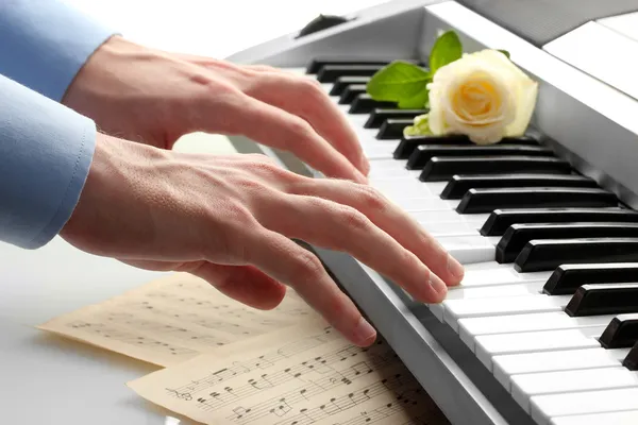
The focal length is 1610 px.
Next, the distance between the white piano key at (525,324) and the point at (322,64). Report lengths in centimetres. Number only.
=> 40.4
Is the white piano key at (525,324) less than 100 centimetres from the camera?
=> Yes.
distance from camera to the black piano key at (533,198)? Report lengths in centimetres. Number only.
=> 82.7
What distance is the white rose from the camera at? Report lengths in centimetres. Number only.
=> 91.4
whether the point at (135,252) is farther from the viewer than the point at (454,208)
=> No.
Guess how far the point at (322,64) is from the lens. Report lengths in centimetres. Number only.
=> 106.9
